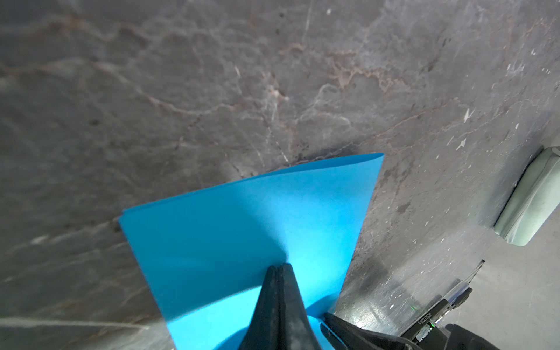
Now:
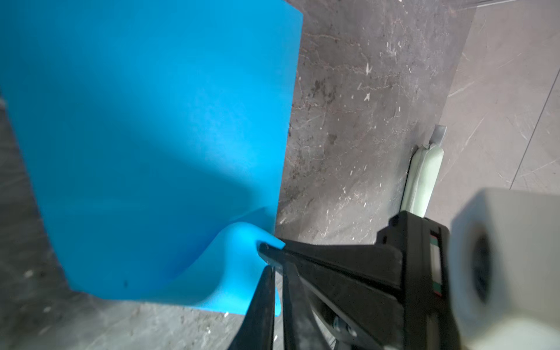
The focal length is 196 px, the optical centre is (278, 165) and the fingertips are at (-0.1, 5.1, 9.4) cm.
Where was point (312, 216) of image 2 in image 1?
[372, 278]
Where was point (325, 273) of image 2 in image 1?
out of view
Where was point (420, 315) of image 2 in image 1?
out of view
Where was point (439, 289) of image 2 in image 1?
out of view
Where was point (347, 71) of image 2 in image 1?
[433, 136]
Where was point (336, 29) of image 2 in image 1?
[420, 104]
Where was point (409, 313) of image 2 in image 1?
out of view
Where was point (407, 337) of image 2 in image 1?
out of view
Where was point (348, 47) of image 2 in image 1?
[438, 111]
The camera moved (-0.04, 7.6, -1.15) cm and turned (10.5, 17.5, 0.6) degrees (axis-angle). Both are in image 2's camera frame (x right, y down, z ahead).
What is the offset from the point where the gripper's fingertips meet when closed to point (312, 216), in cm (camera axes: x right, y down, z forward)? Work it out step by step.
Same point in image 1: (372, 278)
Lens distortion: small
Without the rotation = (372, 278) rotated by (-10.5, -17.5, -0.6) degrees = (314, 316)
Disparity in y = 316 - 216 = 100 px
Pixels from centre = 316 - 165 = 151 px
Depth = (focal length * move down - pixels from centre * move ahead) / disparity = (196 * 7.6 - 151 * (-1.15)) / 100 = (1489.6 - (-173.65)) / 100 = 1663.25 / 100 = 16.6 cm
Right of the camera ≈ 2.8 cm
Down from the camera ≈ 4.0 cm
Offset = (right, down, depth) - fingertips = (2.8, 4.0, 16.6) - (-0.1, 5.1, 9.4) = (2.9, -1.1, 7.2) cm
Between the fingers? no
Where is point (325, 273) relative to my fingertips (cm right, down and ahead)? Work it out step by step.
Same point in image 1: out of view, so can't triangulate
Depth by eye ≈ 10.5 cm
Right of the camera ≈ 2.5 cm
Down from the camera ≈ 5.4 cm
Offset = (right, down, depth) - fingertips = (2.5, 5.4, 10.5) - (-0.1, 5.1, 9.4) = (2.6, 0.3, 1.1) cm
Between the fingers? maybe
